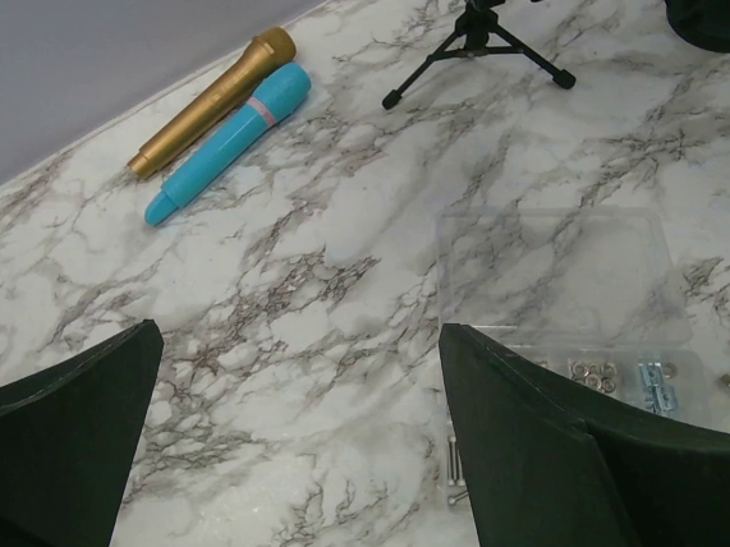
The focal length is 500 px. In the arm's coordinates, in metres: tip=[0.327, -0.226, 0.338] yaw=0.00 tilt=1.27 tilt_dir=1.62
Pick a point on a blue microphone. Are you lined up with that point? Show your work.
Blue microphone: pixel (279, 95)
Going straight down, the gripper lands at: (366, 434)
Error right in the image ≈ -0.080 m
Error up in the image ≈ 0.345 m
Image right, in the arm's axes = (cos(yaw), sin(yaw)) = (cos(0.00), sin(0.00)) = (1.000, 0.000)
Image up, in the arm's axes = (-sin(yaw), cos(yaw)) = (0.000, 1.000)
Move = error right × image right + error up × image up = -0.080 × (1.000, 0.000) + 0.345 × (0.000, 1.000) = (-0.080, 0.345) m
Goal = tip + move = (0.327, -0.226) + (-0.080, 0.345) = (0.247, 0.119) m
Length of the move = √((-0.080)² + 0.345²) = 0.354 m
Lined up (within 0.02 m)? 0.354 ≥ 0.02, so no
